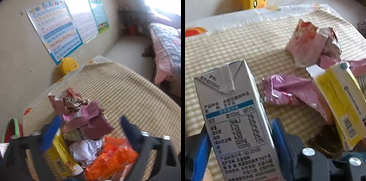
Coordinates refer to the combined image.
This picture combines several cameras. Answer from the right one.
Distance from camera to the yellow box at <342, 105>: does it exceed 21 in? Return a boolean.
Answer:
false
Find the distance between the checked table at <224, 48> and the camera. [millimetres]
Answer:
302 mm
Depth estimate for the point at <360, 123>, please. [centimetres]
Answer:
21.0 cm
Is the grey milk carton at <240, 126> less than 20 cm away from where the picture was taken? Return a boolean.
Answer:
true
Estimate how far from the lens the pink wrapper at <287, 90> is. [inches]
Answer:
10.4 in
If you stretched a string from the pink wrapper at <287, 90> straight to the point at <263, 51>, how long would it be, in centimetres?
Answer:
10.7 cm
